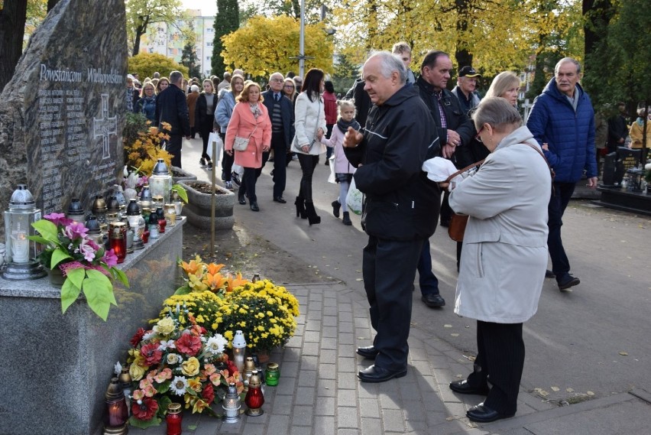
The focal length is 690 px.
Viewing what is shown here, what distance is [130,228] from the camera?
174 inches

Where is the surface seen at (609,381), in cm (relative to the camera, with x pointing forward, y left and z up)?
(484, -199, -115)

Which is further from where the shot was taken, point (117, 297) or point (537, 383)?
point (537, 383)

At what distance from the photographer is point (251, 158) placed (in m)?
10.3

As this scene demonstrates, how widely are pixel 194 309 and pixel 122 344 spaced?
2.03 ft

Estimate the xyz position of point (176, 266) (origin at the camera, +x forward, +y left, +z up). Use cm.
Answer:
(570, 123, -40)

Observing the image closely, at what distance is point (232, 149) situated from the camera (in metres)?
10.4

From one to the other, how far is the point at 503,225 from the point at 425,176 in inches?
28.8

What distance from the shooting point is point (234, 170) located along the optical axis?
10844 millimetres

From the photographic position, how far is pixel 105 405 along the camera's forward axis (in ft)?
12.6

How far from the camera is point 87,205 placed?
15.9ft

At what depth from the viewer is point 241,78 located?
515 inches

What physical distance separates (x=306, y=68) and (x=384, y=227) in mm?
31551

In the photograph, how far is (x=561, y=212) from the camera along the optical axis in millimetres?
7094

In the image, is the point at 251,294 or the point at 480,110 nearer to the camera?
the point at 480,110

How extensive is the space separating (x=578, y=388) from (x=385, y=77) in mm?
2462

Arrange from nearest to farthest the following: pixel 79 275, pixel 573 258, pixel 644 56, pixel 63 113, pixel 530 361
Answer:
pixel 79 275, pixel 63 113, pixel 530 361, pixel 573 258, pixel 644 56

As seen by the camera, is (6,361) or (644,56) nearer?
(6,361)

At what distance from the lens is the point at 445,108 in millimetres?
6125

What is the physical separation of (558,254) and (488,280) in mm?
3260

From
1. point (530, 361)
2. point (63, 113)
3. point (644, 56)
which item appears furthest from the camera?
point (644, 56)

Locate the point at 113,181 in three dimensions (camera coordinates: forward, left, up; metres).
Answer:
(5.40, 1.66, 0.28)

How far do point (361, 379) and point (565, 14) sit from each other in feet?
58.0
